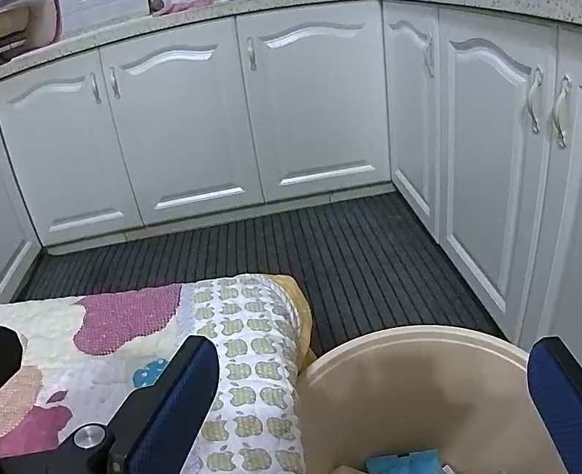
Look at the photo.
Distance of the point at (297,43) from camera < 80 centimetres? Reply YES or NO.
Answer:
NO
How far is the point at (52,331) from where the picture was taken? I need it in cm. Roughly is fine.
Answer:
It's 41 centimetres away.
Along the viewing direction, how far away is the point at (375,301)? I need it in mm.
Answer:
It's roughly 1150 millimetres from the lens.
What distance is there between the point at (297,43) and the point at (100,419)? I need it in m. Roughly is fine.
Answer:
Estimated: 1.28 metres.
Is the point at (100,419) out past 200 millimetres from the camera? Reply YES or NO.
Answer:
YES
